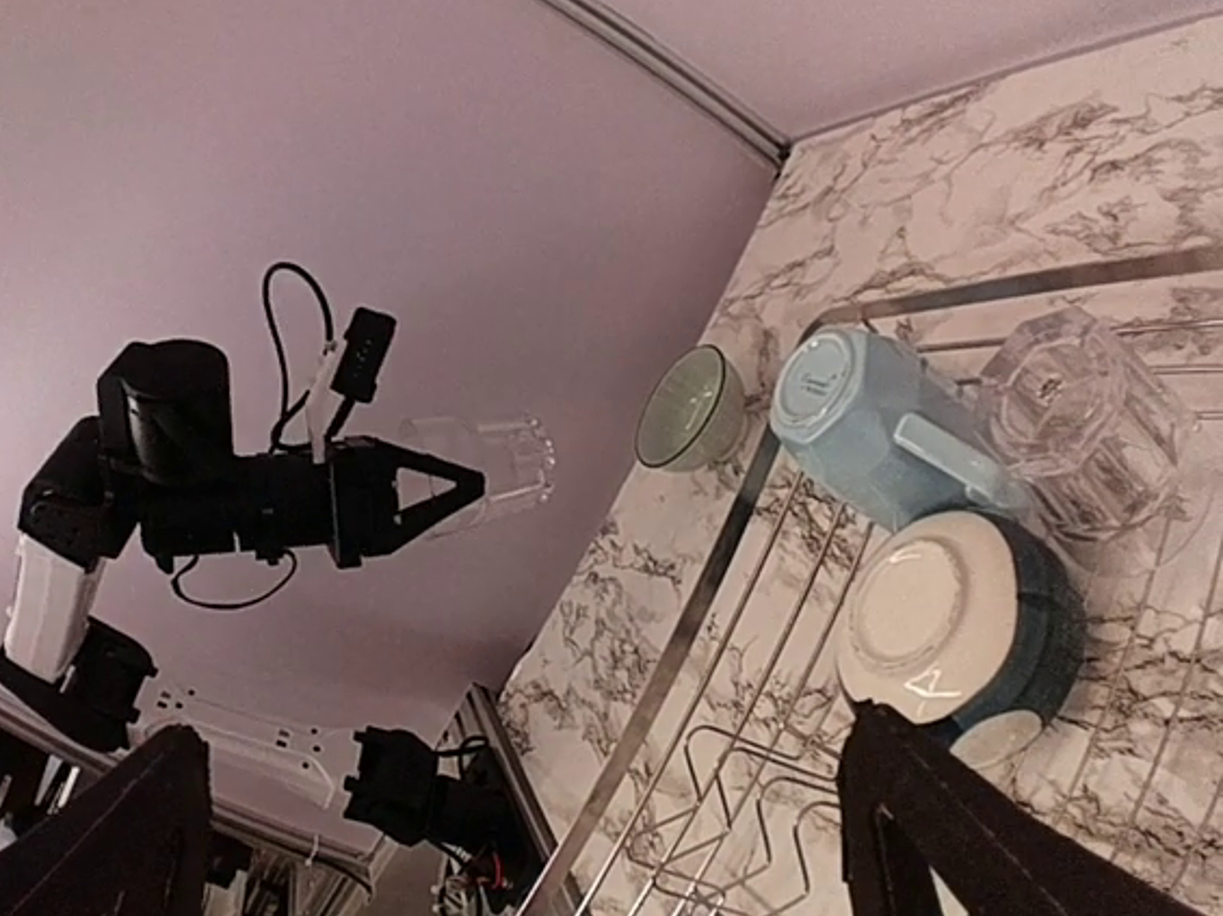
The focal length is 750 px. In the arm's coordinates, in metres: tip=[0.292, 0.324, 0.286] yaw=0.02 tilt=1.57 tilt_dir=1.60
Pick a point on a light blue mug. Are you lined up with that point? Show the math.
Light blue mug: pixel (879, 432)
Where the gripper would land, going straight down: (1138, 903)
Gap right in the image ≈ 0.041 m (as if seen from straight overhead; perspective puts the point's pixel left of the landing spot)
Gap up in the image ≈ 0.191 m
Image right, in the arm's axes = (cos(yaw), sin(yaw)) = (cos(0.02), sin(0.02)) = (1.000, 0.020)
Image up, in the arm's axes = (-sin(yaw), cos(yaw)) = (-0.020, 1.000)
Move = gap right · image right + gap up · image up = 0.041 · (1.000, 0.020) + 0.191 · (-0.020, 1.000) = (0.037, 0.192) m
Target = tip + move = (0.292, 0.324) + (0.037, 0.192) = (0.329, 0.516) m
Distance to move = √(0.037² + 0.192²) = 0.196 m
Lined up (within 0.02 m)? 0.196 ≥ 0.02, so no
